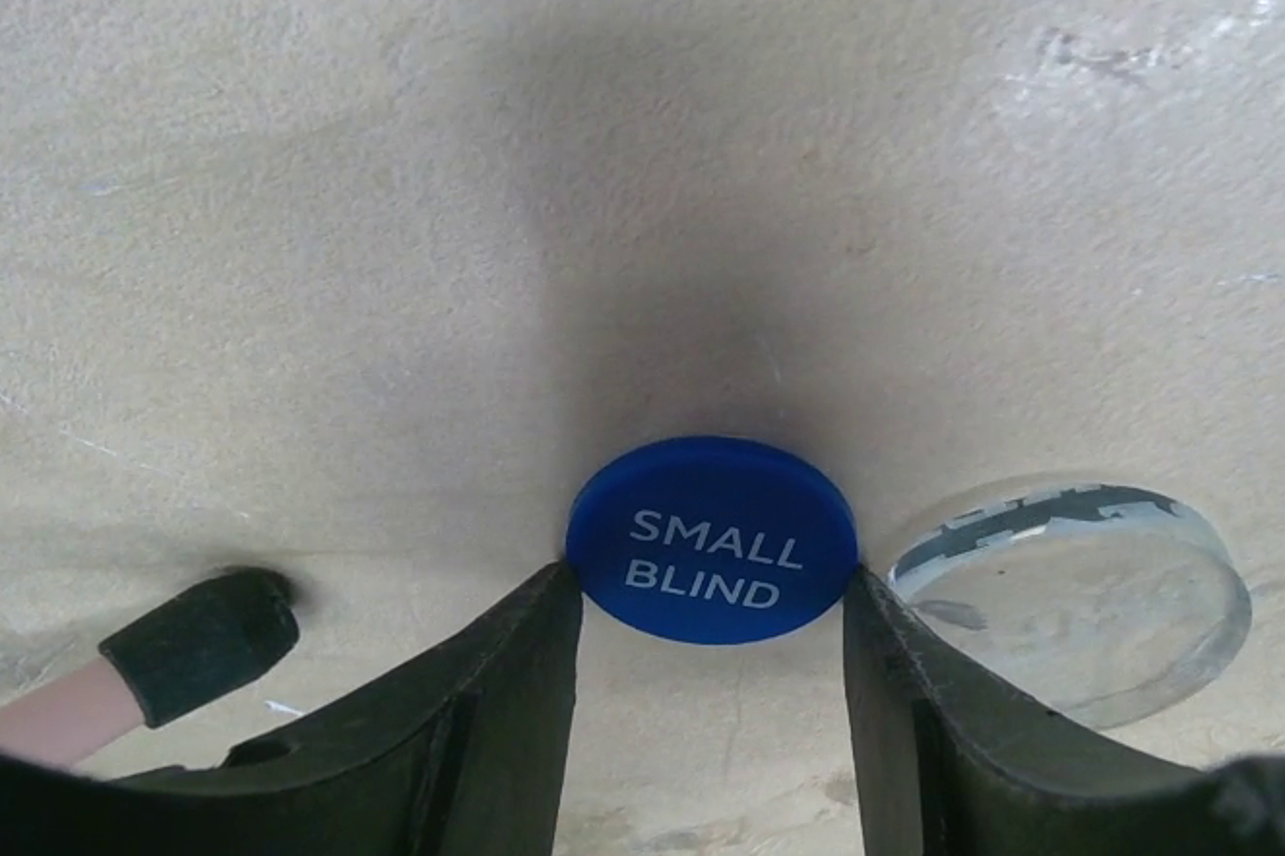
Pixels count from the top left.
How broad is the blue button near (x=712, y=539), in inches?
Best guess: 2 in.

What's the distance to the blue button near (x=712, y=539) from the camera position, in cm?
It's about 13 cm away.

